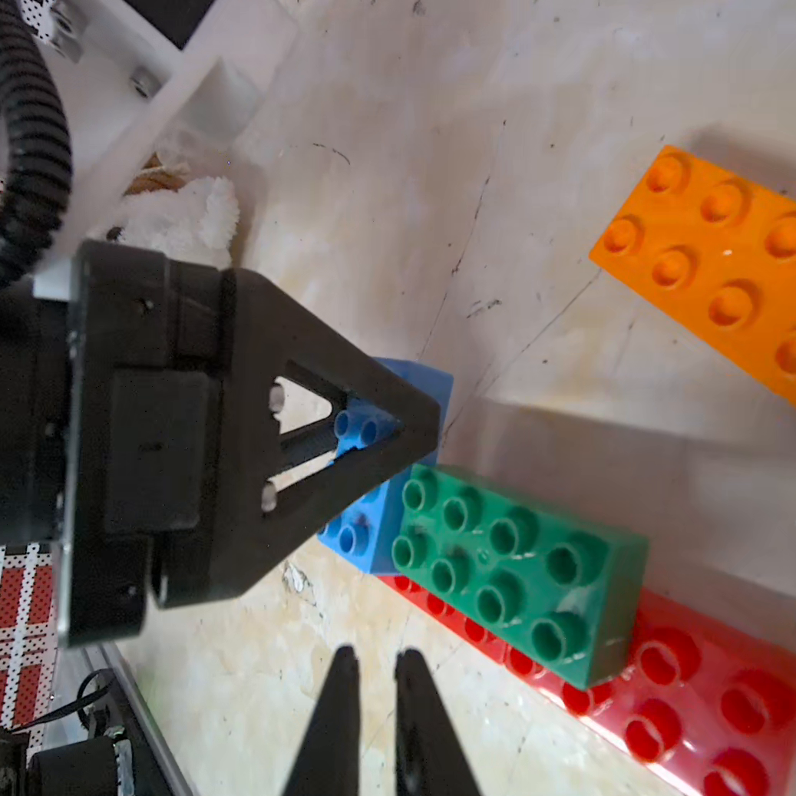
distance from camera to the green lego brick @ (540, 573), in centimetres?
about 12.7 cm
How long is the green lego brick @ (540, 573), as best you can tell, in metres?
about 0.064 m
